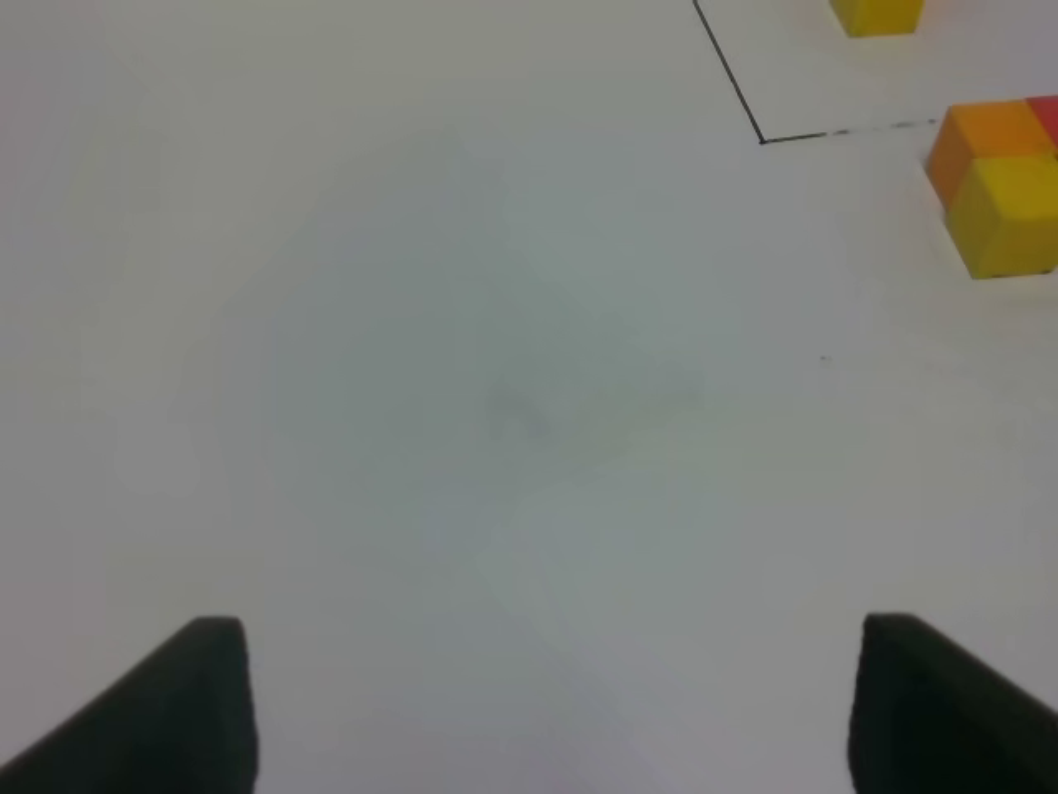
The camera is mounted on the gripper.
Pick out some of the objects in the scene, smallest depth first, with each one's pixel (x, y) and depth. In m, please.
- yellow cube: [1002, 219]; 0.448 m
- orange cube: [969, 133]; 0.479 m

